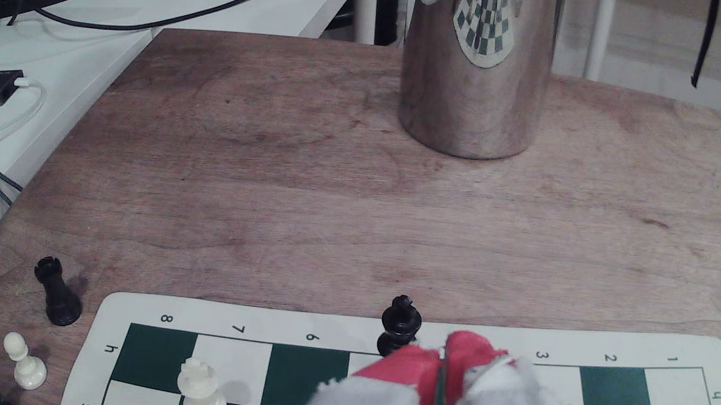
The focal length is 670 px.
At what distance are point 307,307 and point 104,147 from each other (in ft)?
0.67

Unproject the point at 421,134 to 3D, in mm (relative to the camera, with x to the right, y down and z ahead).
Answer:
(41, -46, 439)

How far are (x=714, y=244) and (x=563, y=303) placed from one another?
0.13m

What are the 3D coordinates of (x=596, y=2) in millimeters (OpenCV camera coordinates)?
(531, -461, 1353)

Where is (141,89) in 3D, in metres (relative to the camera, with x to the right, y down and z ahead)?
(-0.174, -0.091, 0.491)

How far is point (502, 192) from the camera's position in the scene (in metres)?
0.41

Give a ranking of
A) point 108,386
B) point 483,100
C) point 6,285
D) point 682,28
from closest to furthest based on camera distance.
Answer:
point 108,386, point 6,285, point 483,100, point 682,28

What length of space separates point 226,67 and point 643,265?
1.149 feet

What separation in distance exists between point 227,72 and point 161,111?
70mm

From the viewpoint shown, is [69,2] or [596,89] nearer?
[596,89]

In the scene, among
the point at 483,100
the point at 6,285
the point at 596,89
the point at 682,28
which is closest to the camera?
the point at 6,285

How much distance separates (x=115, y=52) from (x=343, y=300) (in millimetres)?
377

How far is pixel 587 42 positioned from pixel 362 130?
1.15m

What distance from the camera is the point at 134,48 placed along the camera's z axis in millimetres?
578

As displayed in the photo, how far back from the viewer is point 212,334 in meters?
0.31

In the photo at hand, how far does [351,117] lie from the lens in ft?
1.52

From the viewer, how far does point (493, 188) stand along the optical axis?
40.8cm

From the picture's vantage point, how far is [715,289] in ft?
1.13

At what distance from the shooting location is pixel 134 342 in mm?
302

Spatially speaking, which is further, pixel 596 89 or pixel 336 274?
pixel 596 89

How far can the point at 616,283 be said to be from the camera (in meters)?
0.35

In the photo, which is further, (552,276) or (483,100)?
(483,100)

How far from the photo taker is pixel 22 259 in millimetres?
341
